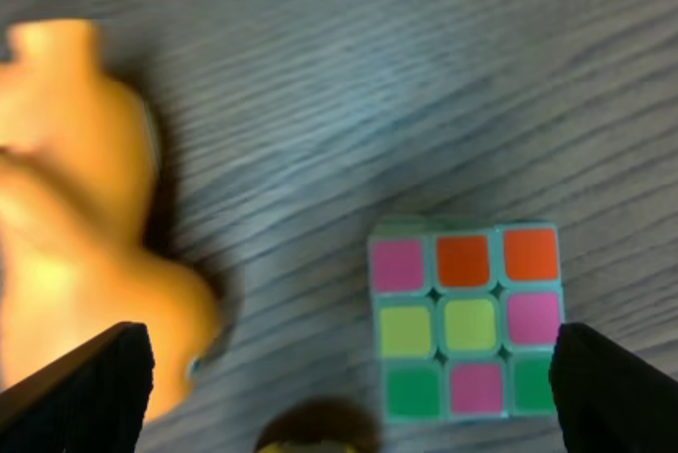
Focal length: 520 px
If the orange toy tows the colour cube at (462, 277) behind it, which way is the pair heading in the image, right or left?
Answer: left
If a sideways scanning beam hits the orange toy after the colour cube at (462, 277), is it travelling toward the left or right?
Answer: left
Cropping in from just one edge, from which edge, top or bottom, would the orange toy survive longer than the colour cube at (462, 277)?
Answer: bottom
